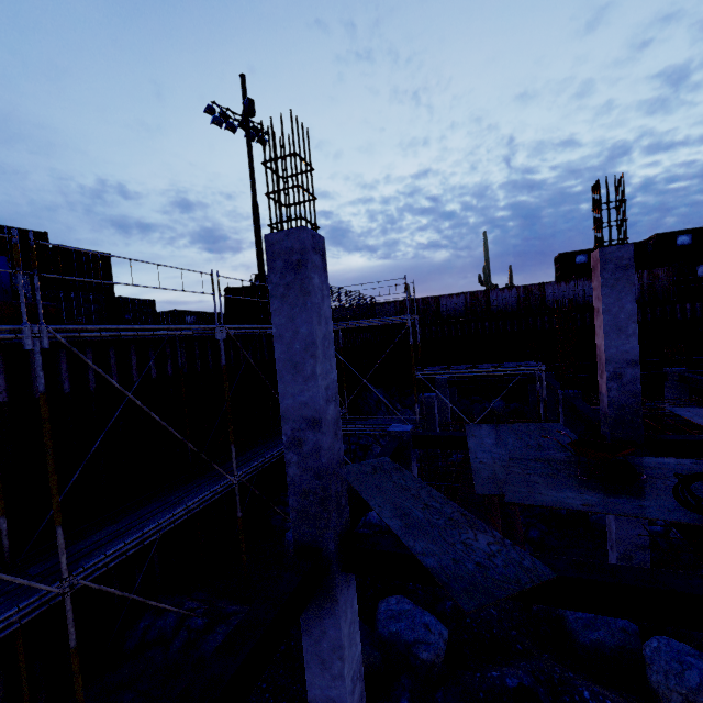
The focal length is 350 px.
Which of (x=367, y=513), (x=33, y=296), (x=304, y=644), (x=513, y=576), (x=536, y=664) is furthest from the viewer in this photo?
(x=33, y=296)

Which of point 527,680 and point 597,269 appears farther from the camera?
point 597,269

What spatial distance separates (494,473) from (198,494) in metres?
6.60

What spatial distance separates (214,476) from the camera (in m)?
9.41

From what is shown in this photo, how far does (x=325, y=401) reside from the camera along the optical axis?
4613 millimetres

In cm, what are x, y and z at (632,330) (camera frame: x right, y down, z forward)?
(590, -45, 739)

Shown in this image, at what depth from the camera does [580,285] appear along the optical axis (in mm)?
26484

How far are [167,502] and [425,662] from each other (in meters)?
6.21

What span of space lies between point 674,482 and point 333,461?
5.23 metres

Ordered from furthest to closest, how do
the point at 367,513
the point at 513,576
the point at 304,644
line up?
the point at 367,513 → the point at 304,644 → the point at 513,576

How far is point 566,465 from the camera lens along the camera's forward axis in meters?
6.34

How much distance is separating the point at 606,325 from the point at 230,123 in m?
16.5

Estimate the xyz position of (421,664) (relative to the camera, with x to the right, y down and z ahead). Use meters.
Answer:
(1.29, 5.78, 6.50)

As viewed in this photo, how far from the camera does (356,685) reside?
4.93 m

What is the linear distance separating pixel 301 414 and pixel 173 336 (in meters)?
6.48

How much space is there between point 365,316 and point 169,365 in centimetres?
1947

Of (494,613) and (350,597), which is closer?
(350,597)

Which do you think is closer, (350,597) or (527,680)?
(350,597)

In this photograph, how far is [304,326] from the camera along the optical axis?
447cm

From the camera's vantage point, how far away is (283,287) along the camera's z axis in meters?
4.54

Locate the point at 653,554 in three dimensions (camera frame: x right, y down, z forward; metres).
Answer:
(8.54, 5.74, 9.95)

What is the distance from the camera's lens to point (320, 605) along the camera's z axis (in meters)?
4.68

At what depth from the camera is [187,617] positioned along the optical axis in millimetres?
7668
